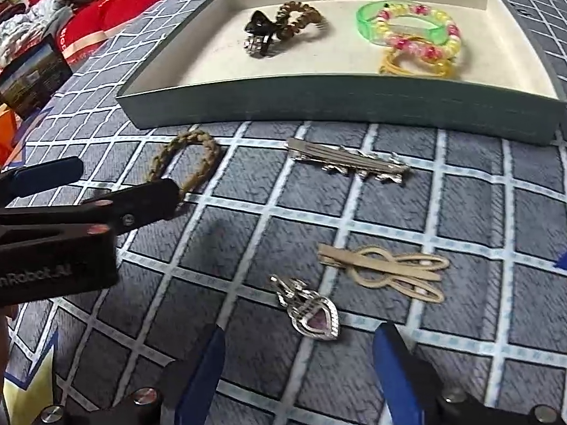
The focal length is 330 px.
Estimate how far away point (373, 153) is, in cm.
16.6
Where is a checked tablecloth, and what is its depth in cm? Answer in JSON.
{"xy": [494, 215], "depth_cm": 13.8}
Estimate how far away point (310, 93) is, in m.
0.167
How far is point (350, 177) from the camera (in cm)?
16.4
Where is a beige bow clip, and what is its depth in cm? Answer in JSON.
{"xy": [385, 268], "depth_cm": 13.6}
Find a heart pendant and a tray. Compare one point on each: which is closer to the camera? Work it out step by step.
Heart pendant: pixel (313, 312), depth ≈ 13.5 cm
Tray: pixel (338, 102), depth ≈ 16.9 cm
Depths: 13.5 < 16.9
Answer: heart pendant
